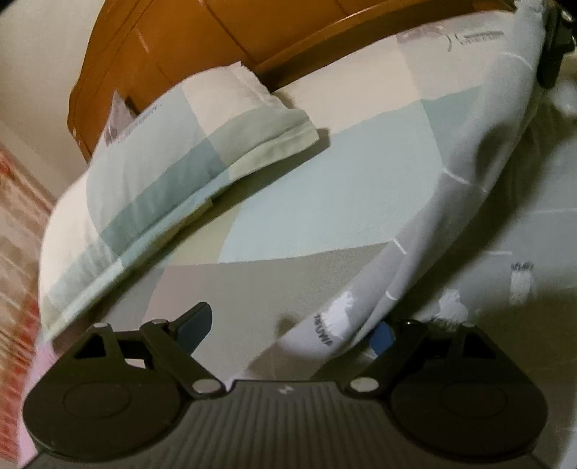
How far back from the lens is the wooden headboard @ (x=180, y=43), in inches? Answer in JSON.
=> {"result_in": 21.2}
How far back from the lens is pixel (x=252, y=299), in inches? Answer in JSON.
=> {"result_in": 9.2}
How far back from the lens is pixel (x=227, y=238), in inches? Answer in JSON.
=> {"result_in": 12.5}
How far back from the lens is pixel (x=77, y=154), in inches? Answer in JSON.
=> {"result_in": 57.5}
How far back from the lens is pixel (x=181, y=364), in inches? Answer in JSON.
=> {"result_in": 2.7}
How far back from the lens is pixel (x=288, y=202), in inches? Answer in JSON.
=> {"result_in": 11.1}
